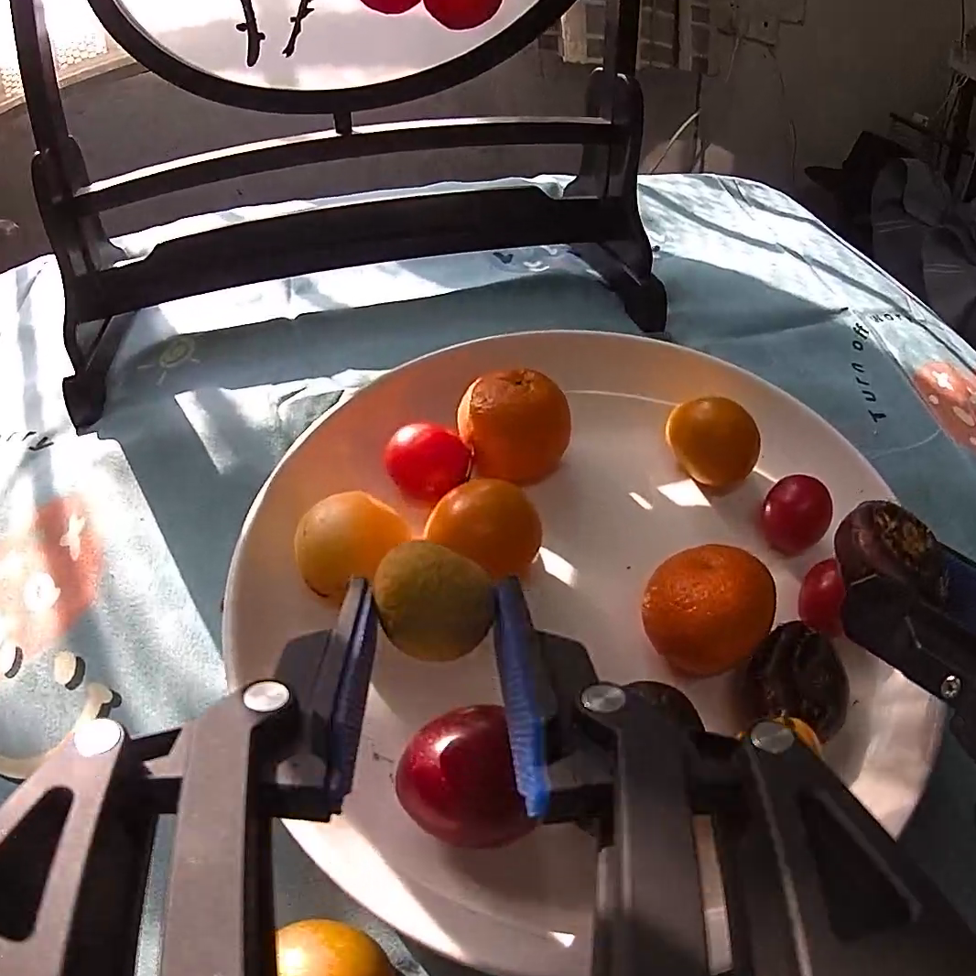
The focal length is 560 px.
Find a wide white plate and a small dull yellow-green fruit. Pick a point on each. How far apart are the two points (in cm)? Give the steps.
Wide white plate: at (532, 899), depth: about 11.4 cm
Small dull yellow-green fruit: at (432, 601), depth: about 11.0 cm
Gap across the image: about 9.5 cm
Depth gap = 11.4 - 11.0 = 0.4 cm
Total distance = sqrt(gap across the image^2 + depth gap^2) = sqrt(9.5^2 + 0.4^2) = 9.5 cm
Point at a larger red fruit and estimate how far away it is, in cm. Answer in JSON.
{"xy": [454, 775], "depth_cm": 11.6}
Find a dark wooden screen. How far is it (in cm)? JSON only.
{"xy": [341, 233], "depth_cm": 31.9}
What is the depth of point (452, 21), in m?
0.233
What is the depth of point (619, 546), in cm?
20.5
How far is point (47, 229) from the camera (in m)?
0.244
